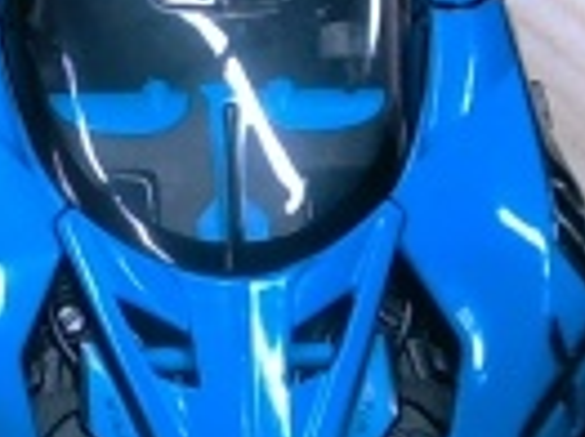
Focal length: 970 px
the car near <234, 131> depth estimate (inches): 3.2
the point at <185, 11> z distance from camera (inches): 3.3
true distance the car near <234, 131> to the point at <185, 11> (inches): 0.5
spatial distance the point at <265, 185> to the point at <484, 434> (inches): 1.0
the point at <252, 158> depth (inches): 3.2
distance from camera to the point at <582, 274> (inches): 3.3
